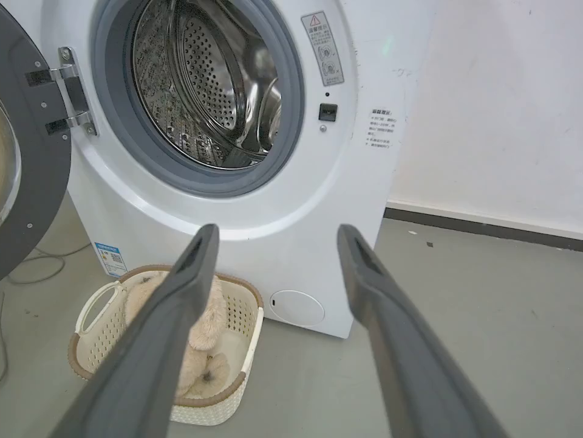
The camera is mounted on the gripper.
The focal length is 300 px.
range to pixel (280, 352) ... 63 cm
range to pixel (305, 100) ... 39 cm
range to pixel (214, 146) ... 82 cm
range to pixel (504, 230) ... 94 cm
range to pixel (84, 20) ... 39 cm
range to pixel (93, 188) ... 56 cm
